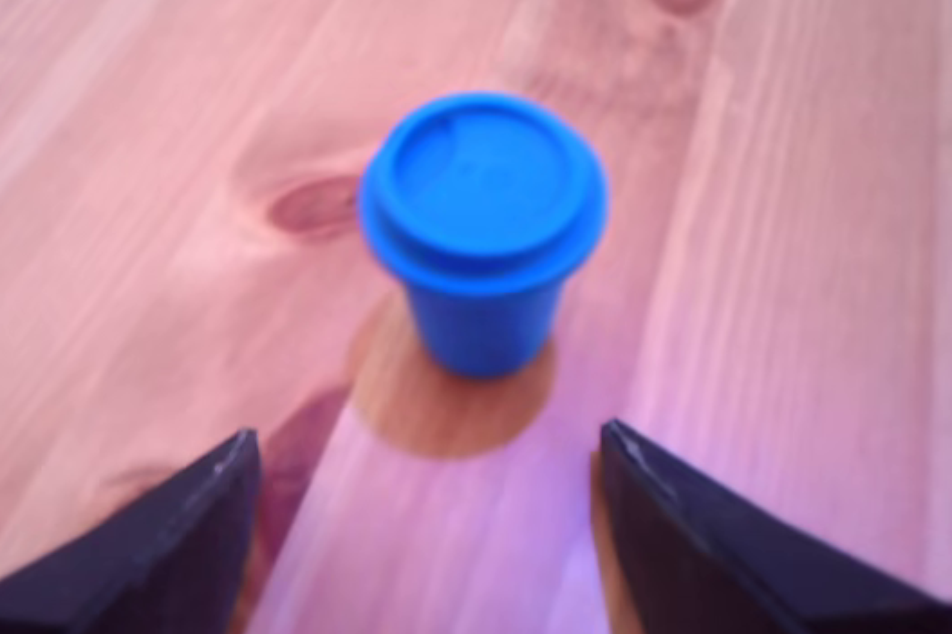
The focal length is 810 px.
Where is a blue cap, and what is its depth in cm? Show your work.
Location: (483, 192)
Endpoints: (360, 194), (606, 194)
Size in pixels = 606 − 360 = 246 px
Physical size ≈ 3.6 cm
Distance from the camera = focal length × physical size / size in pixels = 810 × 3.6 / 246 = 11.9 cm
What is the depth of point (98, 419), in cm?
14.8
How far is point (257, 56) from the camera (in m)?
0.200
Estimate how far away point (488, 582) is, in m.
0.126
